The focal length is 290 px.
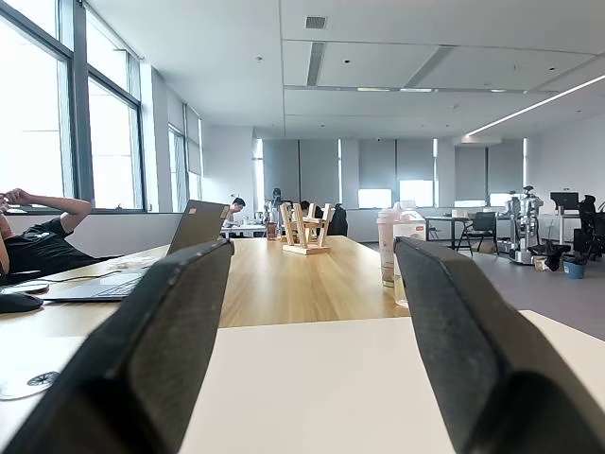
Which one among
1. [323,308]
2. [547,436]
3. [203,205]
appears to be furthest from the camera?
[203,205]

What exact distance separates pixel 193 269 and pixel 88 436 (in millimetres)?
37

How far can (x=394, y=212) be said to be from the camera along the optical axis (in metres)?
0.601

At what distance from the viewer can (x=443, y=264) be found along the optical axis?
0.069 meters

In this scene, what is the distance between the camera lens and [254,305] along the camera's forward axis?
21.58 inches

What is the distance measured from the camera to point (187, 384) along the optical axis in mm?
73

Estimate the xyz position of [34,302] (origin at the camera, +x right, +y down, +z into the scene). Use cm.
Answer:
(-51.1, 11.8, 53.7)

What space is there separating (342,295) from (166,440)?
546 mm

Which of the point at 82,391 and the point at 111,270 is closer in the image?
the point at 82,391

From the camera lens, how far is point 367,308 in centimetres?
51.6

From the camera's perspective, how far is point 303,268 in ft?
2.996

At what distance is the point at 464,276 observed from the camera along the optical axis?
66 mm

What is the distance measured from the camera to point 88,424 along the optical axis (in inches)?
1.97

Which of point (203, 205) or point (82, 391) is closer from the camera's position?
point (82, 391)

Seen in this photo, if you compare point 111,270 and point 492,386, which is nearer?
point 492,386

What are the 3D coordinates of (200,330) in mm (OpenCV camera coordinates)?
(-29, 25, 78)

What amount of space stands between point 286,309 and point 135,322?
1.550 feet

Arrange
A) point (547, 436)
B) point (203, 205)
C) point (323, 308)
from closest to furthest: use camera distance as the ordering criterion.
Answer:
1. point (547, 436)
2. point (323, 308)
3. point (203, 205)

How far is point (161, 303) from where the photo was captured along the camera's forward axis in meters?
0.063

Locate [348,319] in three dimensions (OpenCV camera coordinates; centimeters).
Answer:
(7.0, 13.1, 47.1)

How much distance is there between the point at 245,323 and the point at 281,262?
569 millimetres

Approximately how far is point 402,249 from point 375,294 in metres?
0.526

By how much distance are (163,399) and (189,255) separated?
1.31 inches
